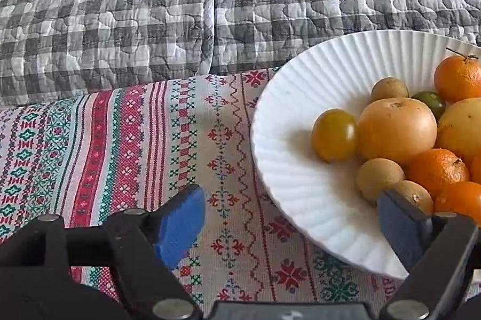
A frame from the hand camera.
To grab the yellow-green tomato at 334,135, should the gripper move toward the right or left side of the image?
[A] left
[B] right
B
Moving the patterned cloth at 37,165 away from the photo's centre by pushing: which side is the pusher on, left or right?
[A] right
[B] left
A
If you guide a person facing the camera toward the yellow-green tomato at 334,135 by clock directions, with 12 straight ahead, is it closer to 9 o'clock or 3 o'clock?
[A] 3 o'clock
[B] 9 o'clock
B
